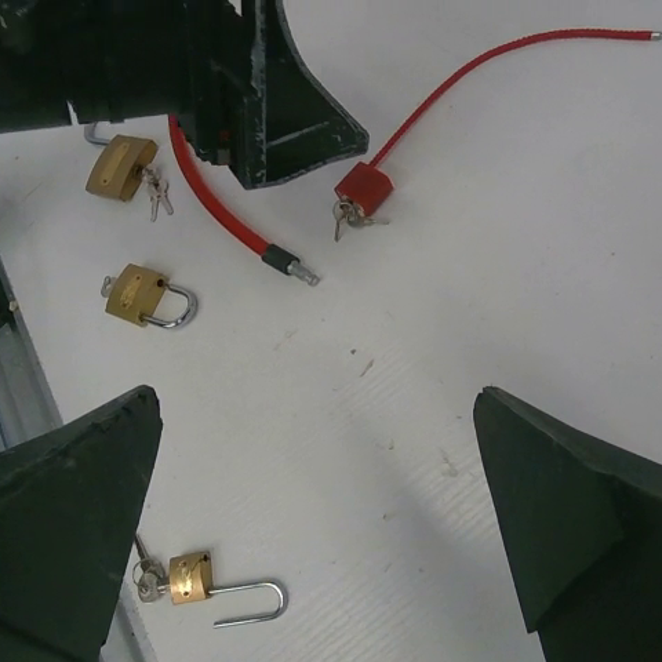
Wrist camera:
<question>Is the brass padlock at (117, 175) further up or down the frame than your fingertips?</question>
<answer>up</answer>
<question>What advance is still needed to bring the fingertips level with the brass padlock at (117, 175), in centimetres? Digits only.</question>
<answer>35.5</answer>
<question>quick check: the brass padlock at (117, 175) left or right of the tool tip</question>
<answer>left</answer>
